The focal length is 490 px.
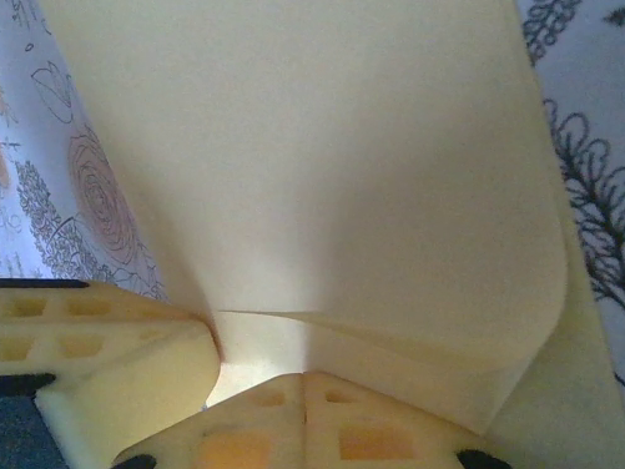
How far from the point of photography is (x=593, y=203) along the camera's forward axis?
48 mm

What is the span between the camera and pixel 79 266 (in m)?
0.172

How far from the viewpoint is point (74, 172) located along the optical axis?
0.473 ft

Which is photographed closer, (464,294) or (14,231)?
(464,294)

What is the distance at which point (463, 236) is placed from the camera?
0.060 metres

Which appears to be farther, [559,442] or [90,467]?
[90,467]

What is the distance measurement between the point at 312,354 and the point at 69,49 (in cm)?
9.3

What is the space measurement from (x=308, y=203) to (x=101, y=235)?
0.310 ft

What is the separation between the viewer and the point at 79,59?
0.370ft

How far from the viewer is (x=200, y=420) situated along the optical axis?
0.073 metres

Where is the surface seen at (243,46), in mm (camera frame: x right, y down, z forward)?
(-11, -29, 74)

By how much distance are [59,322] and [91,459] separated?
0.031 metres

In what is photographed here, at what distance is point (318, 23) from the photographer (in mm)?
63

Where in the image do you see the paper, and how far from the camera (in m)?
(296, 100), 0.071 m

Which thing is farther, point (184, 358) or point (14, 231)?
point (14, 231)

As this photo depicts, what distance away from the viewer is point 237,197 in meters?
0.089

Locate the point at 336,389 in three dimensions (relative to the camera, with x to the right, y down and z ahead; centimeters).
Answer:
(0.4, 2.6, 8.4)

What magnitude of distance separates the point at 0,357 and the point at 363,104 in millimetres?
83
